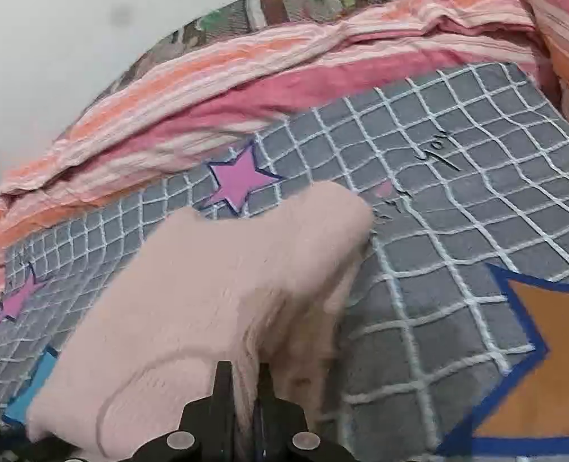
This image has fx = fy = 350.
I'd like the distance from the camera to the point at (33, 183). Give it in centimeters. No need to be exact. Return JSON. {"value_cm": 58}
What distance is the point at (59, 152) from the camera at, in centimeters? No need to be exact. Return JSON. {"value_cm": 60}
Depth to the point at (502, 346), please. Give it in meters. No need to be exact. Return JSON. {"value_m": 0.14}
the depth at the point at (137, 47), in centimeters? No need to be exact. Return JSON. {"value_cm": 68}
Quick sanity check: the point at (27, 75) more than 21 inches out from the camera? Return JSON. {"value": true}
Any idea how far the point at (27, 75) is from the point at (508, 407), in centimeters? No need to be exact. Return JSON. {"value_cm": 119}
